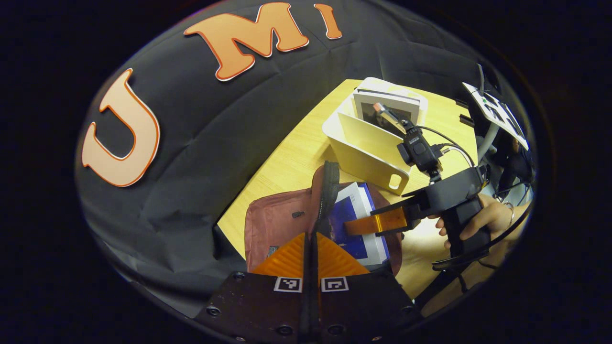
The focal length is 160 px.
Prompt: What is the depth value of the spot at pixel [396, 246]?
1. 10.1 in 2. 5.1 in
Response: 1.

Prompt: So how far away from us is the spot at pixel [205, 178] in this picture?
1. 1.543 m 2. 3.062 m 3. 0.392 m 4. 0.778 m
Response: 3.

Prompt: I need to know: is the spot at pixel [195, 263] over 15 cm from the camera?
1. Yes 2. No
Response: 1.

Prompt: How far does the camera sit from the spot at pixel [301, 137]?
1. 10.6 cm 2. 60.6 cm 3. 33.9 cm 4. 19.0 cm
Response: 2.

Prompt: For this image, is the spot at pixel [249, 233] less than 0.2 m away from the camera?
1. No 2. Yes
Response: 1.

